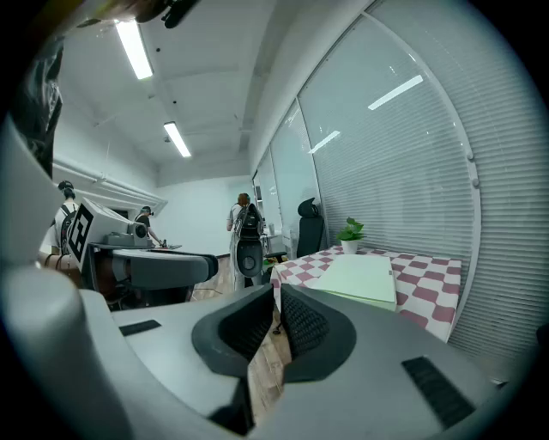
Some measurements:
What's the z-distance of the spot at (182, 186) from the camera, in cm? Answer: 333.8
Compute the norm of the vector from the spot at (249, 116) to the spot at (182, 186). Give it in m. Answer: 2.721
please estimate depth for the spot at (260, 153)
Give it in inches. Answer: 106.1
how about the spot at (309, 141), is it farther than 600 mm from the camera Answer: yes
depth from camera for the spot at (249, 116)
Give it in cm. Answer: 253.1
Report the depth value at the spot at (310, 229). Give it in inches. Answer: 46.6
